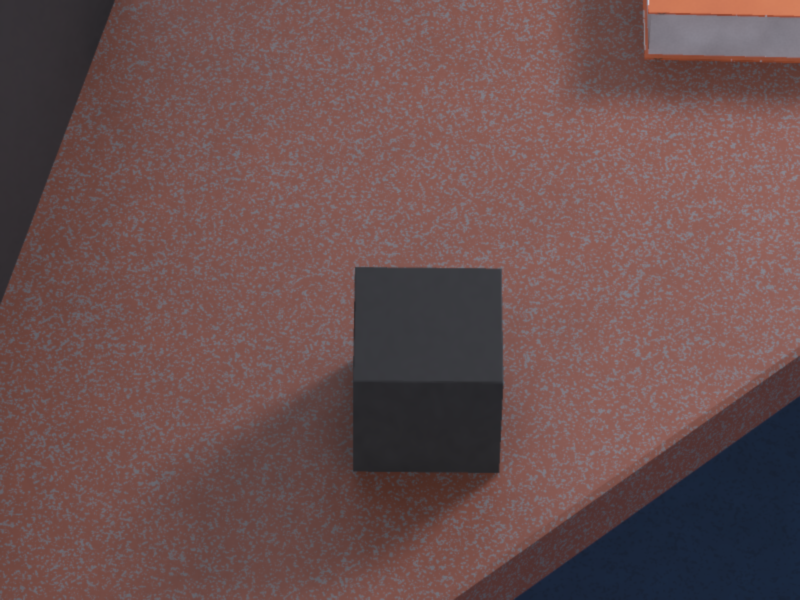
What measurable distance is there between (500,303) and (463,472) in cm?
6.2

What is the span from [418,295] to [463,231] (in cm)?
9.1

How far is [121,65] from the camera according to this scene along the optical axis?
56.60 inches

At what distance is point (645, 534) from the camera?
239.7cm

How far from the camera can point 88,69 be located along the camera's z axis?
1.435 metres

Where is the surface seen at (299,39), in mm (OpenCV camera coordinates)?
(-39, -100, 1447)

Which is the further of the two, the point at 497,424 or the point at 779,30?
the point at 779,30

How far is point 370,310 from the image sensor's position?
50.98 inches

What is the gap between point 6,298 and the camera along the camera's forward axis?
4.473 ft

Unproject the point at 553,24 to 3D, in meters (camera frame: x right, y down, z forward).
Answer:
(0.059, -0.106, 1.453)

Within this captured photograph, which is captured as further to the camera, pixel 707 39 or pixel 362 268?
pixel 707 39

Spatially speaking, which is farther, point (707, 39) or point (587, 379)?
point (707, 39)

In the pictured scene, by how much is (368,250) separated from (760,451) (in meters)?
1.095

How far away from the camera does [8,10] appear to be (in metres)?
1.299

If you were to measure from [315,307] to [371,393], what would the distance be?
89 mm

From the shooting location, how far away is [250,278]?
1.370 meters

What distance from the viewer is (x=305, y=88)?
1.431m
